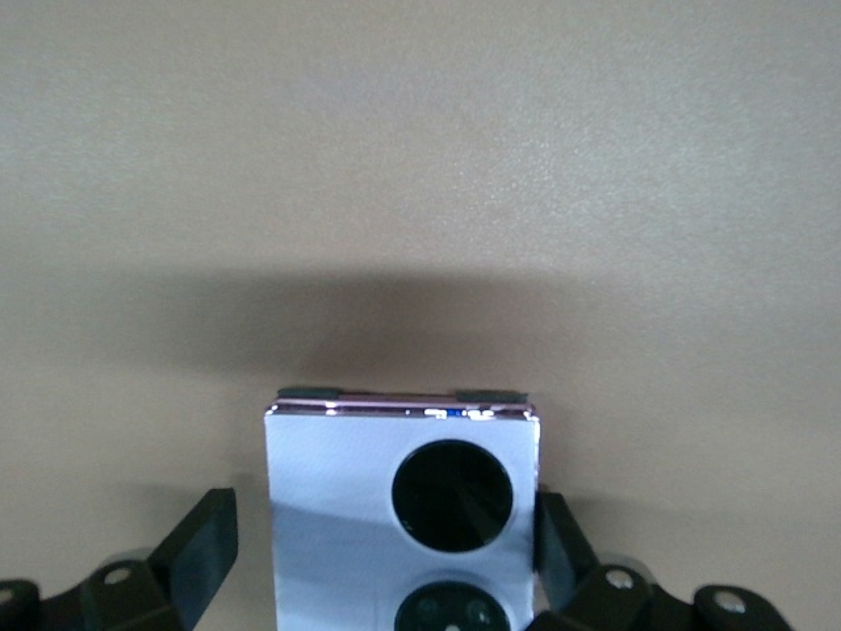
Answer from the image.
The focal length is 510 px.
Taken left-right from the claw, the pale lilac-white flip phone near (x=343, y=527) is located 1.2 centimetres to the left.
